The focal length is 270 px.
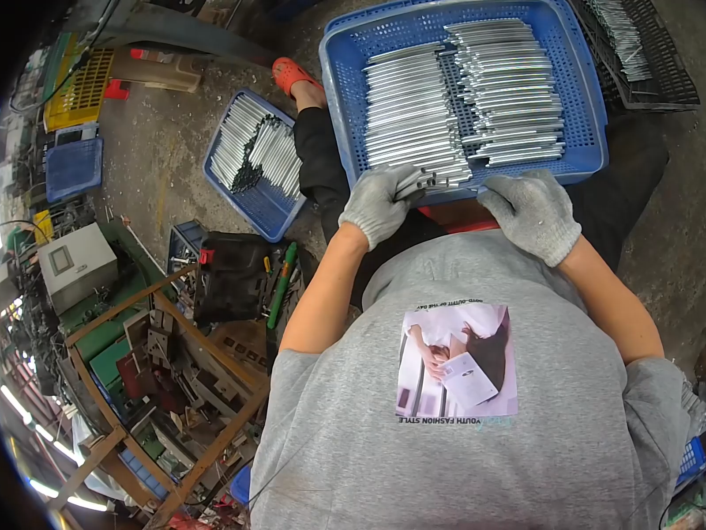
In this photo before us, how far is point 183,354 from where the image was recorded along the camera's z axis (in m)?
0.729

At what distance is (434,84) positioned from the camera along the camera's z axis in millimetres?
401

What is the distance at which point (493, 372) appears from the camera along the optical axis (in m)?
0.172

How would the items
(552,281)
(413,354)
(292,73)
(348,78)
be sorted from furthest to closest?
(292,73) > (348,78) > (552,281) > (413,354)

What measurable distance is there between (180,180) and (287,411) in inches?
50.64

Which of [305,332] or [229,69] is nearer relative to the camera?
[305,332]

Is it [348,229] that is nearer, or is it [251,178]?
[348,229]

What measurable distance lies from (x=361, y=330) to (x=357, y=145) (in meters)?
0.313

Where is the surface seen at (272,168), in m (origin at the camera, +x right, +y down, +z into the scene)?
(-0.253, -0.293, 0.776)

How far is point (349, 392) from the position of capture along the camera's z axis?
8.30 inches

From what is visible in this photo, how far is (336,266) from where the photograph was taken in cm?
33.5

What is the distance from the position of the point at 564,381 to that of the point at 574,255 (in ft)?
0.451

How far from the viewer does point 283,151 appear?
2.438 ft

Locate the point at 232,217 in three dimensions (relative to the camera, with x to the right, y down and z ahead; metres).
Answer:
(-0.502, -0.194, 1.034)

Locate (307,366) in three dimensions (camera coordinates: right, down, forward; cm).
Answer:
(-5.5, 11.8, 30.1)

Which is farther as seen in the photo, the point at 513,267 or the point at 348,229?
the point at 348,229

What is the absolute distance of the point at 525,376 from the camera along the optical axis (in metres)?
0.152

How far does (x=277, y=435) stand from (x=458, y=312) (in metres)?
0.211

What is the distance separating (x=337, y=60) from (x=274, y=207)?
1.895 ft

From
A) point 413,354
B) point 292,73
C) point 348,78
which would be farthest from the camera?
point 292,73

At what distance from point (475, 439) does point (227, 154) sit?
0.968 metres

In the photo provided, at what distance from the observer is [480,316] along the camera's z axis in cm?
20.4

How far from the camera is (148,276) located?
1339 mm
